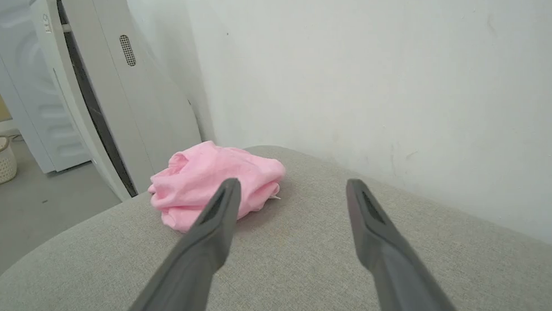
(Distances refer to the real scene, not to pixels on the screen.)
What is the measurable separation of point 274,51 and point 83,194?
1104mm

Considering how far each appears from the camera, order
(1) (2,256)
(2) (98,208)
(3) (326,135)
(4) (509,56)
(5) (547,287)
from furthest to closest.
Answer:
1. (2) (98,208)
2. (1) (2,256)
3. (3) (326,135)
4. (4) (509,56)
5. (5) (547,287)

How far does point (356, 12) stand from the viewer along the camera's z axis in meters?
0.488

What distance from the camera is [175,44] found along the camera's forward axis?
1.047 m

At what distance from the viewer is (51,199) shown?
4.117 feet

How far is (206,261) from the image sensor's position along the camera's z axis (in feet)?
0.252

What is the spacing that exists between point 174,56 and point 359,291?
108.9cm

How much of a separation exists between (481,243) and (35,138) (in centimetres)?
166.1

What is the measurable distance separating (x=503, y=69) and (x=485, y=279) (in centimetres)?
28.7

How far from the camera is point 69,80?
750mm

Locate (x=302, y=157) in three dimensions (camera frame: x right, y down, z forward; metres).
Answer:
(0.052, 0.004, 0.545)

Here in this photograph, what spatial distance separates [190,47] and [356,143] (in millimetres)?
689

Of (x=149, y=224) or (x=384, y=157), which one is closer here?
(x=149, y=224)

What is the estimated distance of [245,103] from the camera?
0.865 meters

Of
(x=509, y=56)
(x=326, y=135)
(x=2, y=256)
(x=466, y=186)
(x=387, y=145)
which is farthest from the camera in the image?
(x=2, y=256)

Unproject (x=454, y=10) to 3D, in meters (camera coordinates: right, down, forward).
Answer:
(0.258, -0.210, 0.375)

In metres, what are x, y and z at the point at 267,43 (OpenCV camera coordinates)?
(-0.023, -0.278, 0.688)

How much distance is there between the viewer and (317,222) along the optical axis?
0.345 m

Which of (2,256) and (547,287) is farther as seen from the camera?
(2,256)

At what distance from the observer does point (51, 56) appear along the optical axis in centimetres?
80.3

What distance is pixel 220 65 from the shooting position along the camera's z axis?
88.3cm

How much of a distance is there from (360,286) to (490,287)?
0.123 metres

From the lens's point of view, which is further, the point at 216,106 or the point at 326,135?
the point at 216,106
